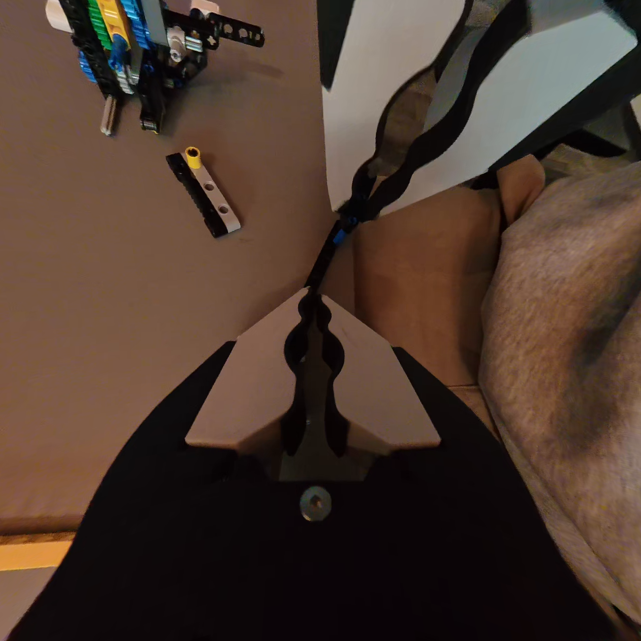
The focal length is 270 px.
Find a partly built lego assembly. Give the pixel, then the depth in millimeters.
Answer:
(139,52), 148 millimeters

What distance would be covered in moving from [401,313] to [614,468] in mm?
132

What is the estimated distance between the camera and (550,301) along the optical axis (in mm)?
162

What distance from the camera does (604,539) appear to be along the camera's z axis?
117mm

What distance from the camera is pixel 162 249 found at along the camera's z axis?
14.5 cm

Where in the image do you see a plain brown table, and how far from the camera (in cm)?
(104, 312), 13.0 cm

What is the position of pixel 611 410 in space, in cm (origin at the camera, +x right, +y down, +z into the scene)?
(13.4, 4.1, 12.4)

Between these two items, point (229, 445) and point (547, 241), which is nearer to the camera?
point (229, 445)

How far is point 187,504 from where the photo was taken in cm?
5.0

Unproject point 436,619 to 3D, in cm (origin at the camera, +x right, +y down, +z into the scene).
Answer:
(1.6, 4.2, 3.8)

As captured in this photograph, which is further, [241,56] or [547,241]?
[241,56]

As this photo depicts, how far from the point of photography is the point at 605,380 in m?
0.13

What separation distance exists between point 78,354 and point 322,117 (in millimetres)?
214

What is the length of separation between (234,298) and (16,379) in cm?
9.7

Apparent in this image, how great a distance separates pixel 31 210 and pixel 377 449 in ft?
0.63

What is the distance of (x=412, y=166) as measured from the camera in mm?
104

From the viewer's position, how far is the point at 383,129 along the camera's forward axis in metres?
0.10

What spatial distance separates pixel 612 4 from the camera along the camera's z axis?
0.193 ft

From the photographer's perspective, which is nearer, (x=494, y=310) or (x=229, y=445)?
(x=229, y=445)
